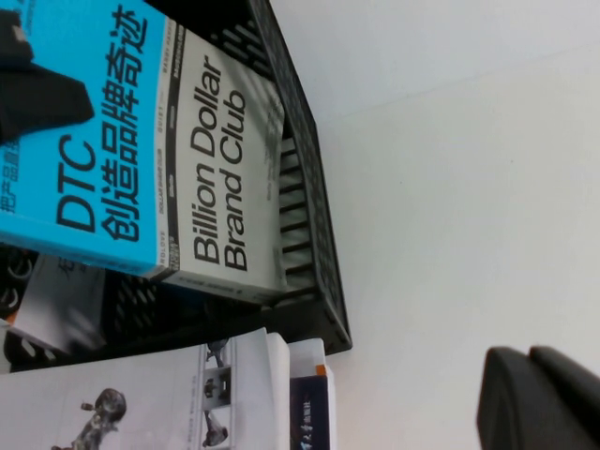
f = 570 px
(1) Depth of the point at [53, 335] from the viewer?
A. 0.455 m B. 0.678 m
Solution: A. 0.455 m
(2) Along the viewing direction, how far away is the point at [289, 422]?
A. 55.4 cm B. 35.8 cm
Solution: B. 35.8 cm
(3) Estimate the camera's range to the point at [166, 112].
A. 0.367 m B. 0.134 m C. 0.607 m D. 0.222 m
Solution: A. 0.367 m
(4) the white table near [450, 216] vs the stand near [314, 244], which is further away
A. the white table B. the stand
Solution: A. the white table
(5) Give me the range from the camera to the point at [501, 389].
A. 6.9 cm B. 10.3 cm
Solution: B. 10.3 cm
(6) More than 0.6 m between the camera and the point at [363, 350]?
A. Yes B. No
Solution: B. No
